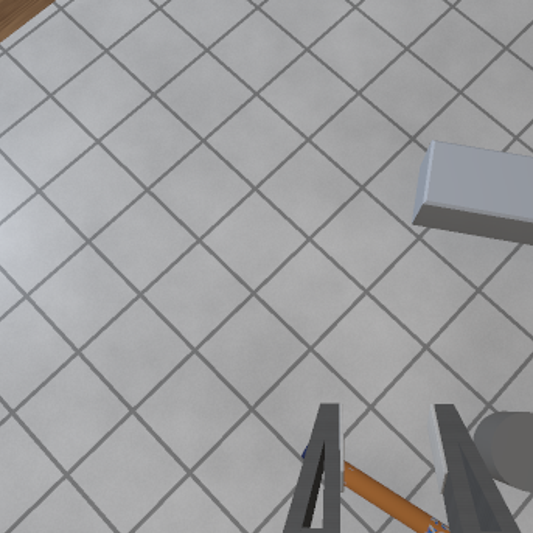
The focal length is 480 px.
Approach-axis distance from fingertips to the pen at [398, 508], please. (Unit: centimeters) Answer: 3.2 centimeters
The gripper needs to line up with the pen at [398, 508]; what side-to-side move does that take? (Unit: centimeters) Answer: Right by 1.5 centimeters
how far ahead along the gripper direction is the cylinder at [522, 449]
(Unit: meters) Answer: 0.042 meters
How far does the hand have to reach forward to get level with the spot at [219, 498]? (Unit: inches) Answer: 1.4 inches
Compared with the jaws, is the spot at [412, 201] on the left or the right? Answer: Right
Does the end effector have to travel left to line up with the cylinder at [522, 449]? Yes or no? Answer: No
